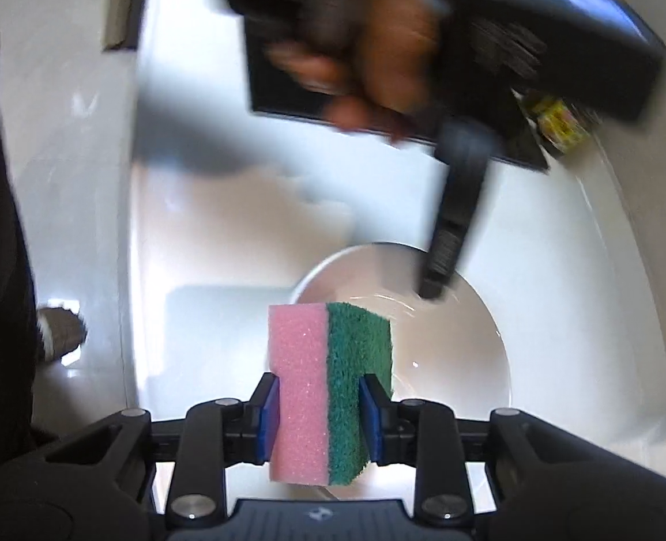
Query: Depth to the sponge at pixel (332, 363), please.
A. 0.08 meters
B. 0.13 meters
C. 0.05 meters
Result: B. 0.13 meters
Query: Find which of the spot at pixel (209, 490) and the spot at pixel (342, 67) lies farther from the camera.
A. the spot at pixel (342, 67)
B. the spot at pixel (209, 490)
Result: A. the spot at pixel (342, 67)
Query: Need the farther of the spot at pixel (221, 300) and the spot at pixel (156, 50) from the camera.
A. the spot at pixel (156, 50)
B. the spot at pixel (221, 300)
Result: A. the spot at pixel (156, 50)
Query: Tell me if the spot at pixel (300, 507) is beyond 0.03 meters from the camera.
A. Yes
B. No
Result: A. Yes
